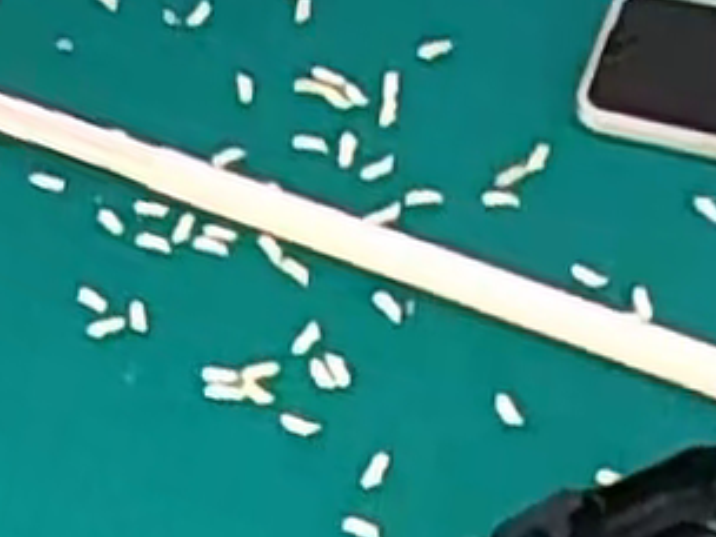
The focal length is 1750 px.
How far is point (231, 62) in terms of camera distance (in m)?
0.725

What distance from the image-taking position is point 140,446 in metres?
0.612

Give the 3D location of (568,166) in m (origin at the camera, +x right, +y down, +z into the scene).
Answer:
(0.081, -0.039, 0.679)

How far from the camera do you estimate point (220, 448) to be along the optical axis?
612 millimetres

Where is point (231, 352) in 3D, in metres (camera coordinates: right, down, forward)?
(-0.046, 0.030, 0.632)

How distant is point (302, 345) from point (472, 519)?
0.093 m

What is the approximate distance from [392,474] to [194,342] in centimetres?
9.2

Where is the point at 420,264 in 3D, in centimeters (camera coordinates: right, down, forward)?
(2.3, -0.1, 64.0)

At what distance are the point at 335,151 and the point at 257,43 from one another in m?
0.069

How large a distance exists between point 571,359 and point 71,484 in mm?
180

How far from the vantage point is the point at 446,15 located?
71.8 cm

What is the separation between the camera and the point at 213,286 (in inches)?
25.70

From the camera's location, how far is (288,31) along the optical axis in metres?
0.734

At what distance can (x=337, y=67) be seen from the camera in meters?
0.715

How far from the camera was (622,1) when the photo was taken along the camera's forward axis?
0.709 m

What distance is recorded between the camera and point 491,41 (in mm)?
711
